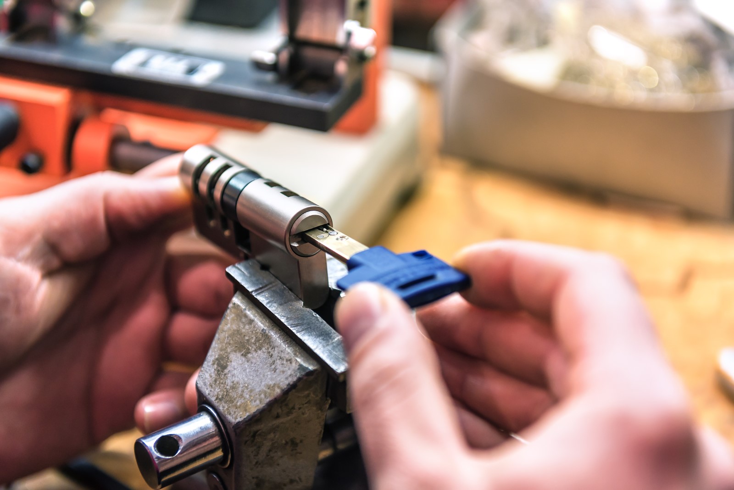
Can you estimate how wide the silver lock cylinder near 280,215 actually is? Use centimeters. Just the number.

2.0

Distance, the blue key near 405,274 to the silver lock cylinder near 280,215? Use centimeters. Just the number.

5.5

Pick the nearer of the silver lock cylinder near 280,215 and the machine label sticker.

silver lock cylinder

